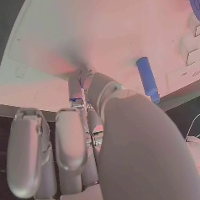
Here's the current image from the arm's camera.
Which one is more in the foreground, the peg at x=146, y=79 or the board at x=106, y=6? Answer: Of the peg at x=146, y=79 and the board at x=106, y=6, the camera is closer to the board.
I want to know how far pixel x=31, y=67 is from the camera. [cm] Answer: Pixel x=31, y=67 has a depth from the camera of 12.7 centimetres.
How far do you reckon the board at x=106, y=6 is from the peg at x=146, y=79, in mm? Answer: The distance from the board at x=106, y=6 to the peg at x=146, y=79 is 80 millimetres.
